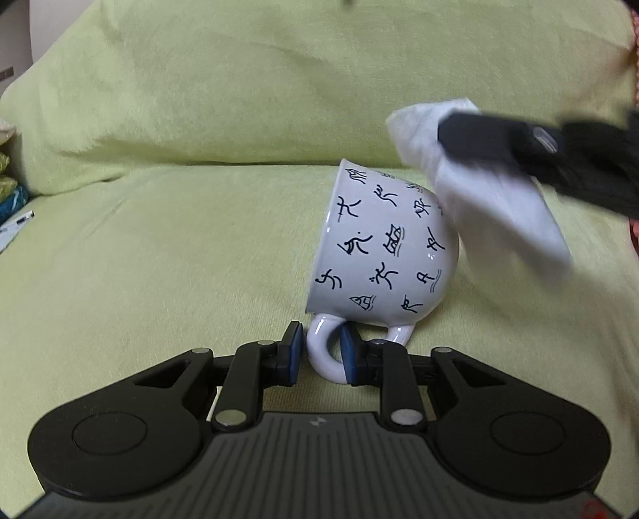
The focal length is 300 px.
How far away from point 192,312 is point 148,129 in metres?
0.443

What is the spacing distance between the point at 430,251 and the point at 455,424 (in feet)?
0.277

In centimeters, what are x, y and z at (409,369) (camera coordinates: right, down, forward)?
(2.7, 3.2, 8.5)

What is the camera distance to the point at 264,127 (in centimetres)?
40.5

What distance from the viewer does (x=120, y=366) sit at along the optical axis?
0.183 meters

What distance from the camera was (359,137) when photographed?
1.249 ft

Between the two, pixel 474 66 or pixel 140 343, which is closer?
pixel 140 343

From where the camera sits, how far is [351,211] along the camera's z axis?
0.122 m

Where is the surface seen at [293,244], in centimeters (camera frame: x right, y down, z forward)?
(-2.6, -1.9, 28.3)

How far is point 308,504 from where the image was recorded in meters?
0.039

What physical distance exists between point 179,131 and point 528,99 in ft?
1.828

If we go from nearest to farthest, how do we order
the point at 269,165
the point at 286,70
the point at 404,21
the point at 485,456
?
the point at 485,456, the point at 404,21, the point at 286,70, the point at 269,165

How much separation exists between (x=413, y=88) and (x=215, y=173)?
326 mm

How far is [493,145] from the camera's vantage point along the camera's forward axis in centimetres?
10.3

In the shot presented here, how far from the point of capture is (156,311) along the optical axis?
226 millimetres

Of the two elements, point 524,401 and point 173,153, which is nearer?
point 524,401

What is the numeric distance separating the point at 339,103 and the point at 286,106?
76mm

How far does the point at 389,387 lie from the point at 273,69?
415mm

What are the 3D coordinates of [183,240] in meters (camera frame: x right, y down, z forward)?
(-0.153, -0.028, 0.307)

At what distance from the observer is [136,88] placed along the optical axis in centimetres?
41.5

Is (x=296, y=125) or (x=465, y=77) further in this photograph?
(x=296, y=125)

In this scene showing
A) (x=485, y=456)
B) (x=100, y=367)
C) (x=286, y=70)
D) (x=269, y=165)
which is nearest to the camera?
(x=485, y=456)

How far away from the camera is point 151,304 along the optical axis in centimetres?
23.3
